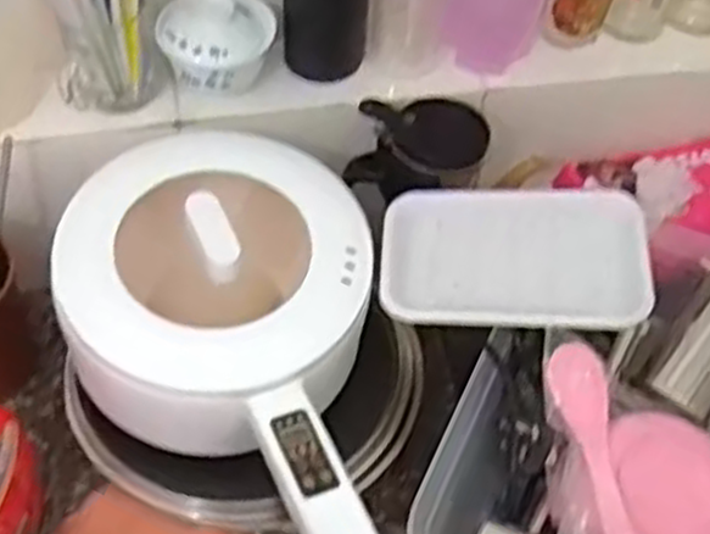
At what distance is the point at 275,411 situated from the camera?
0.61m

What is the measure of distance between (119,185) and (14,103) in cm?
17.4

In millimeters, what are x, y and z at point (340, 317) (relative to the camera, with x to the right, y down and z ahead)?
(-10, 35, 645)

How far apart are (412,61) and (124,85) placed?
248mm

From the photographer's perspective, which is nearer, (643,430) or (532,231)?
(643,430)

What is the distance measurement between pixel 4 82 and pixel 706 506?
623 millimetres

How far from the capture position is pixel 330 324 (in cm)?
64.1

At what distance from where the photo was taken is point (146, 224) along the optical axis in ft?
2.30

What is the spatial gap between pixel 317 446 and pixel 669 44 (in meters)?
0.49

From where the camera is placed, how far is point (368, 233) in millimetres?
683

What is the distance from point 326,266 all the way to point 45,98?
0.29m

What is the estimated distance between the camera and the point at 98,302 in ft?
2.05

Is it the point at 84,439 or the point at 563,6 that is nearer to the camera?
the point at 84,439

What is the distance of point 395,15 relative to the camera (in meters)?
0.79

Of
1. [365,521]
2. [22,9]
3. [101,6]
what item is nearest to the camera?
[365,521]

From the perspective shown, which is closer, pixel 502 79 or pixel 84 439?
pixel 84 439

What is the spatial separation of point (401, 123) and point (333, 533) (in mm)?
327

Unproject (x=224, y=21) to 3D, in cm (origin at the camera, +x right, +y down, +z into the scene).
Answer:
(-10.1, -18.9, 73.0)

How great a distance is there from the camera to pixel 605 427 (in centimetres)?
61.5

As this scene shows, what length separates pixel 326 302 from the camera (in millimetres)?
646

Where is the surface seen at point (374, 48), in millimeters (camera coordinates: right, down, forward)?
(16, -183, 802)

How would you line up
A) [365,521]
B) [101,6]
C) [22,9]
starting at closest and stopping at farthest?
[365,521]
[101,6]
[22,9]

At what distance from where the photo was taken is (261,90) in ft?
2.58
